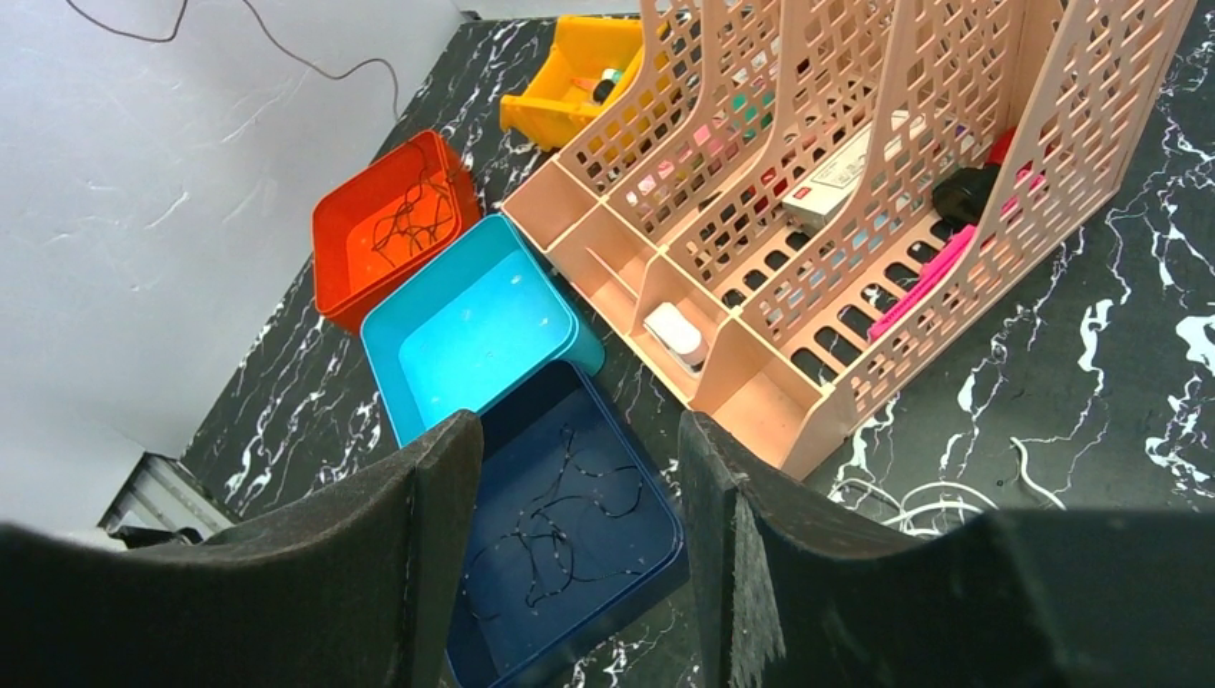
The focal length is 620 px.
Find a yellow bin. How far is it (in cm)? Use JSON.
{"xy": [596, 43], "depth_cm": 64.8}
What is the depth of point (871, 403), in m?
0.416
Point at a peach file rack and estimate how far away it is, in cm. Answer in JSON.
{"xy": [646, 208], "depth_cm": 53.8}
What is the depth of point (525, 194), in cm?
55.0
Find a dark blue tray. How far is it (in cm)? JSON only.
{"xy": [533, 615], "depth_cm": 46.2}
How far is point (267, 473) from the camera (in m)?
0.657
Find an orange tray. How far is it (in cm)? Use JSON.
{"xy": [390, 218], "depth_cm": 75.2}
